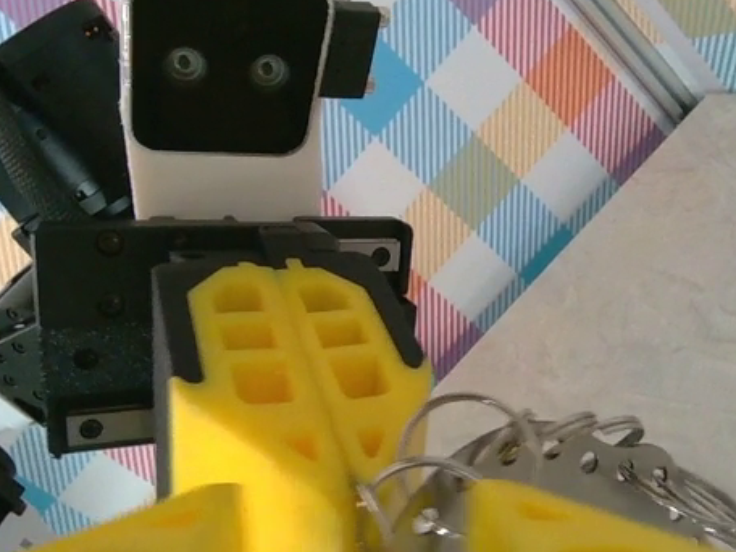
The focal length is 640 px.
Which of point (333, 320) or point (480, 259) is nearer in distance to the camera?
point (333, 320)

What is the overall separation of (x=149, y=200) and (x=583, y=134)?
756 millimetres

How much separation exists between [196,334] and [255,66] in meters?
0.06

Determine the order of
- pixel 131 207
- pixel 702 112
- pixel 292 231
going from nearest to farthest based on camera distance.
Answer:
1. pixel 292 231
2. pixel 131 207
3. pixel 702 112

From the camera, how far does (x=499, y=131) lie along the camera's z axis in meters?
0.79

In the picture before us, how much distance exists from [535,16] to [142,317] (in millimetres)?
734

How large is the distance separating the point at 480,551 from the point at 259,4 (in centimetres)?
10.9

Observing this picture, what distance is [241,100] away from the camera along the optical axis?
141 millimetres

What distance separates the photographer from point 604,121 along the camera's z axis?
32.06 inches

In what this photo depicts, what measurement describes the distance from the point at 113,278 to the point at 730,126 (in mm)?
711

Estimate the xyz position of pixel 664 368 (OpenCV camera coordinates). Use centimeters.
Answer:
(24.4, 7.6, 52.8)

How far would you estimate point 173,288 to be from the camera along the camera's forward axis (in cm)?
12.7

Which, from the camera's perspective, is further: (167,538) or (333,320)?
(333,320)

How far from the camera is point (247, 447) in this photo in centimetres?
10.2

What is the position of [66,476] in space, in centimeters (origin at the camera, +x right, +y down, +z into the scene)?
(-38.3, 25.6, 78.9)

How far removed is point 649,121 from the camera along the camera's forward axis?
0.83 metres

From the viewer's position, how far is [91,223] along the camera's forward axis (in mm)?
144

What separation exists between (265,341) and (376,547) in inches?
1.74

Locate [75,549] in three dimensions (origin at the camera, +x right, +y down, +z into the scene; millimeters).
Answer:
(-33, 31, 71)

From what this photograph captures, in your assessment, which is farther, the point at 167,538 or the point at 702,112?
the point at 702,112

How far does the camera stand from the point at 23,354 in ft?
0.82

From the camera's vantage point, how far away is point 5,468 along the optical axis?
0.43 meters

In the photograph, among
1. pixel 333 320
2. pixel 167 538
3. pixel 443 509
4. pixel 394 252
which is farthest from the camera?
pixel 394 252
